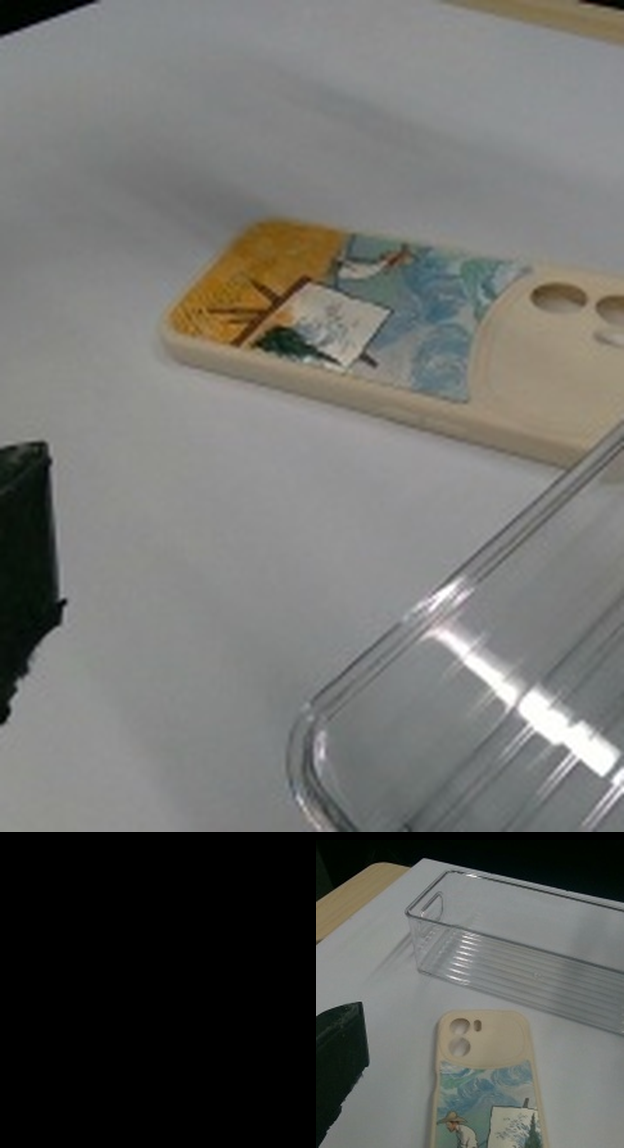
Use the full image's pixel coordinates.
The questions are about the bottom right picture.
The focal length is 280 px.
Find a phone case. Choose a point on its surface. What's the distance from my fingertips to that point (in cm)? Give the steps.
Where the fingertips would meet: pixel (501, 1012), depth: about 11.4 cm
Phone case: pixel (488, 1090), depth: about 20.9 cm
Forward = object depth - fingertip depth = 20.9 - 11.4 = 9.5 cm
Right of the fingertips: about -0.2 cm
Down from the fingertips: about 6.5 cm
Straight-line distance = sqrt(forward^2 + right^2 + down^2) = sqrt(9.5^2 + (-0.2)^2 + 6.5^2) = 11.5 cm
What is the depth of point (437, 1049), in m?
0.231
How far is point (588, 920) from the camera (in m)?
0.380
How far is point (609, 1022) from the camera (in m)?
0.270
